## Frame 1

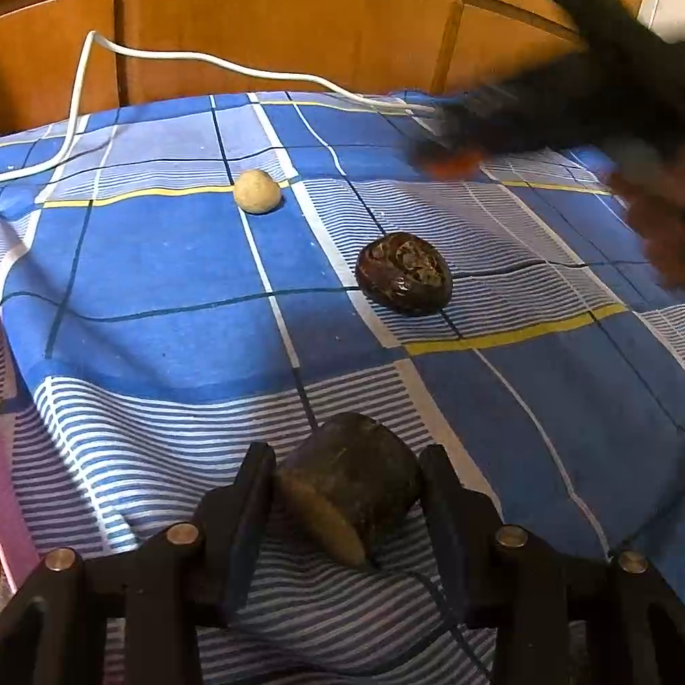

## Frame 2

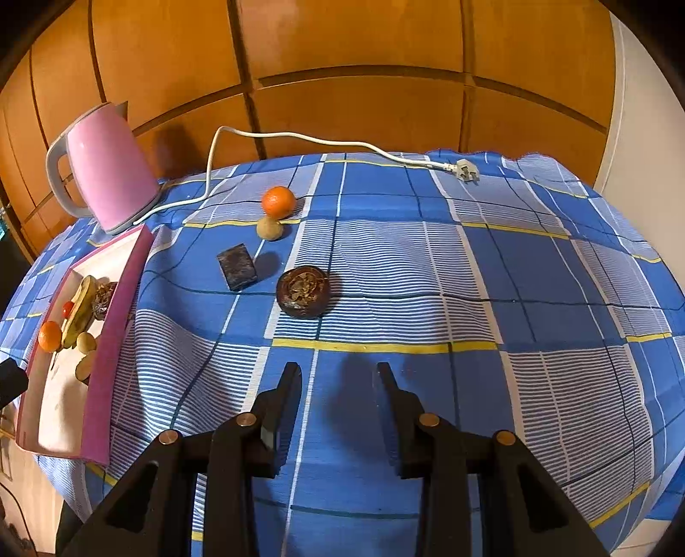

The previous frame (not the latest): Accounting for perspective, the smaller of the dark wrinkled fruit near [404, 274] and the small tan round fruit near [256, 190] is the small tan round fruit.
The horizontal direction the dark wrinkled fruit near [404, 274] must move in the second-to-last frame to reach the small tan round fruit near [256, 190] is left.
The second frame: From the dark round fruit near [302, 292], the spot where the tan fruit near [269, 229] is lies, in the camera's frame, 4 cm to the left, 7 cm up and 7 cm forward.
